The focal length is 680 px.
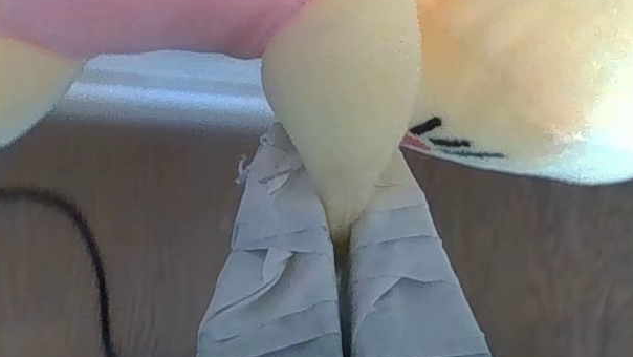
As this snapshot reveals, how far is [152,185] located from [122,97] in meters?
0.10

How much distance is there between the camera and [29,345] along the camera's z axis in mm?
694

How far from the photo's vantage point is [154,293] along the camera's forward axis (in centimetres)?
74.5

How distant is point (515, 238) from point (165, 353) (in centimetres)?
46.6

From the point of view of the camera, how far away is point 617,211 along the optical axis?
964mm

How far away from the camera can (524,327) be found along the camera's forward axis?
0.90 m

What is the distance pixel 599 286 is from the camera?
0.94m

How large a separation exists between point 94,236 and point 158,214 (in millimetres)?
74

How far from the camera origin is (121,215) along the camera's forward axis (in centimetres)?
74.4

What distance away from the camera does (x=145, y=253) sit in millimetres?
747

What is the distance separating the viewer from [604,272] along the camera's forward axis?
945 millimetres

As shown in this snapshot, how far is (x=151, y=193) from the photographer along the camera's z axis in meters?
0.76

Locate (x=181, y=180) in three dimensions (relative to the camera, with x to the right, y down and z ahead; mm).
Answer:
(-154, 2, 769)

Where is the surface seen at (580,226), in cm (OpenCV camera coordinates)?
(34.7, 6.3, 94.2)

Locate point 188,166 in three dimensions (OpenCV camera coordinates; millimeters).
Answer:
(-148, -14, 773)

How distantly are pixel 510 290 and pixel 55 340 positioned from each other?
0.56 metres
